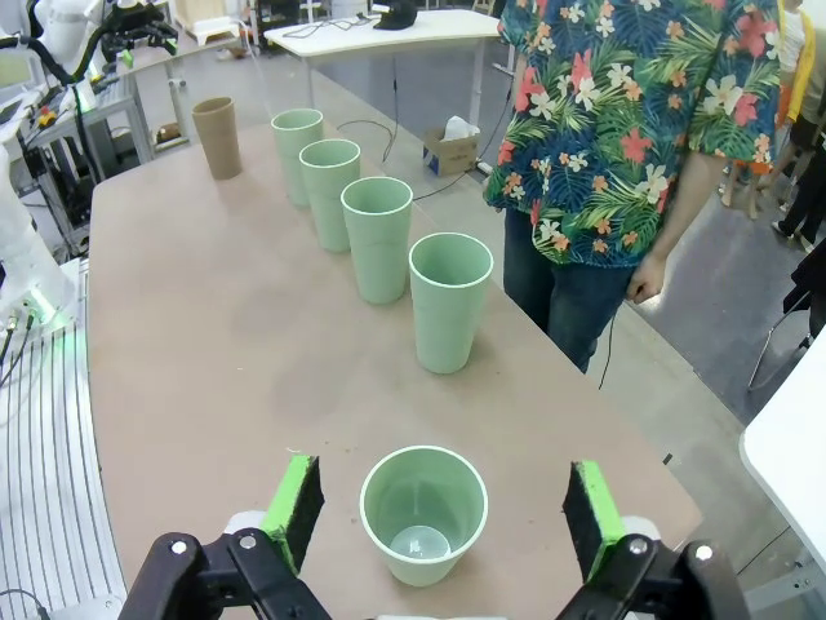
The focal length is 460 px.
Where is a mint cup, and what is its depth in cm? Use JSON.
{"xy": [328, 184], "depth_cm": 62.1}
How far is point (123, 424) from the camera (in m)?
0.511
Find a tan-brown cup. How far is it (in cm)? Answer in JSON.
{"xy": [213, 115], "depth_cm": 76.8}
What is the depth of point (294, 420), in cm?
52.7
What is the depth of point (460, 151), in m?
2.471
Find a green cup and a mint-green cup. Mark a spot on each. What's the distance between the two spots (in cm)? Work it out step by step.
Green cup: pixel (452, 264), depth: about 52.3 cm
Mint-green cup: pixel (380, 280), depth: about 61.8 cm
Gap across the image: about 9.0 cm
Depth gap = 61.8 - 52.3 = 9.5 cm
Straight-line distance = sqrt(gap across the image^2 + depth gap^2) = sqrt(9.0^2 + 9.5^2) = 13.1 cm
